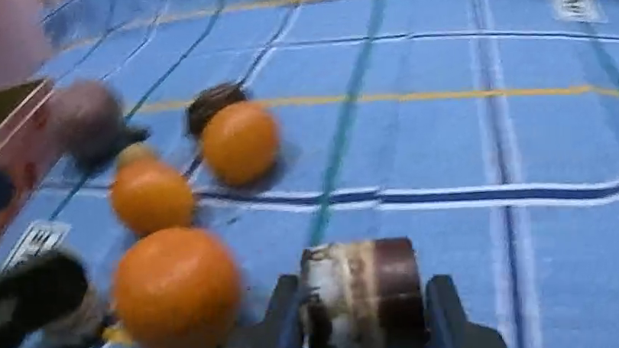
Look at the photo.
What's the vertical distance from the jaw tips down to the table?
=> I'd estimate 2.2 centimeters.
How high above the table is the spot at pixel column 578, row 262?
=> It's 0.0 centimeters up.
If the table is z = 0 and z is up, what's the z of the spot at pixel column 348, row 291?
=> It's 3.9 centimeters up.
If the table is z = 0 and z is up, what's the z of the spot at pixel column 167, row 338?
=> It's 1.7 centimeters up.
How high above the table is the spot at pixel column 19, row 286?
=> It's 6.9 centimeters up.
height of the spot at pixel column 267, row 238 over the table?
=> Its height is 0.0 centimeters.
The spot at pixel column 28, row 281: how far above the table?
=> It's 6.8 centimeters up.
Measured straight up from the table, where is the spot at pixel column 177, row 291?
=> It's 2.8 centimeters up.
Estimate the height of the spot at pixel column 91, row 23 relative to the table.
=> Its height is 1.8 centimeters.
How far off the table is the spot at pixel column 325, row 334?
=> Its height is 3.4 centimeters.
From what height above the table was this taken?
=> It's 13.1 centimeters up.
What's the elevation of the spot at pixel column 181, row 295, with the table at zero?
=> It's 2.7 centimeters up.
